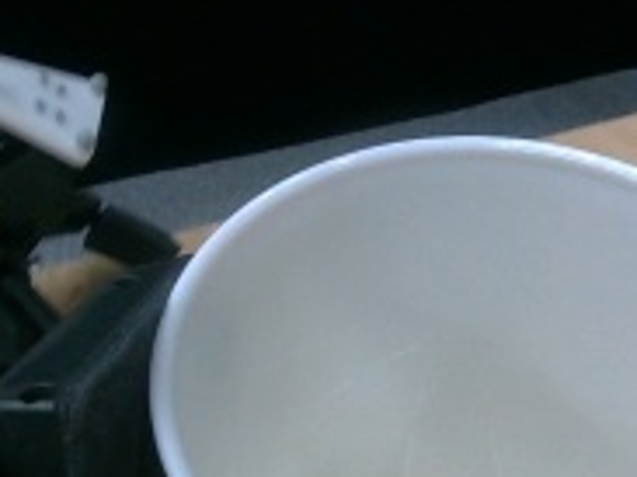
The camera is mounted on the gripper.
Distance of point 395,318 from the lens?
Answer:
roughly 11.9 centimeters
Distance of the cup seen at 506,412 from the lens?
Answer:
roughly 12.7 centimeters
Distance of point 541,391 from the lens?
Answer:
roughly 12.2 centimeters
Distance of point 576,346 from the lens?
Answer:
roughly 11.4 centimeters
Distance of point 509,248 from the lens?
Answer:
roughly 11.2 centimeters
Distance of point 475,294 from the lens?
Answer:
roughly 11.8 centimeters
